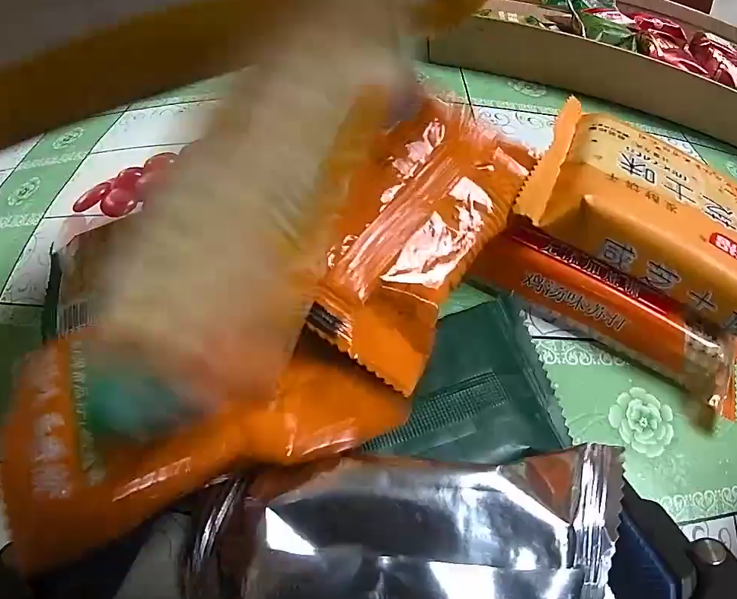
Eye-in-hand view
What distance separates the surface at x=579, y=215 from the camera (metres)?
Approximately 0.119 metres

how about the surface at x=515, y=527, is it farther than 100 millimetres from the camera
Nope

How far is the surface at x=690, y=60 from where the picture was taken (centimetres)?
Approximately 22.3 centimetres

